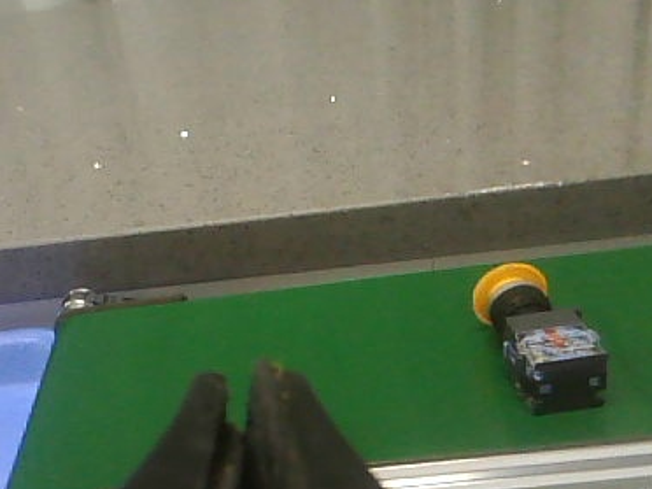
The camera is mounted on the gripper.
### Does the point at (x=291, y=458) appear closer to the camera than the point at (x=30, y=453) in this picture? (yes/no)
yes

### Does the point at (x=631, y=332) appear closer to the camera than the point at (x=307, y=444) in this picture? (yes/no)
no

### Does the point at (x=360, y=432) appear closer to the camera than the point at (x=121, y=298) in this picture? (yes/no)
yes

